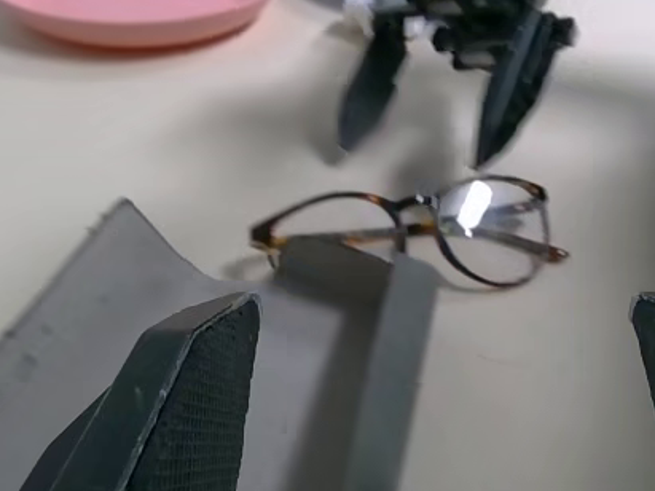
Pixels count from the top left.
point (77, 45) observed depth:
0.408 m
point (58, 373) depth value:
0.206 m
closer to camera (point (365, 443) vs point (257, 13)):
point (365, 443)
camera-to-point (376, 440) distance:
0.169 m
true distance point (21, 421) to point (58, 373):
0.018 m
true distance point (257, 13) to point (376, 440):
0.343 m
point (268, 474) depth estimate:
0.178 m
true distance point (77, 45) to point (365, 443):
0.342 m
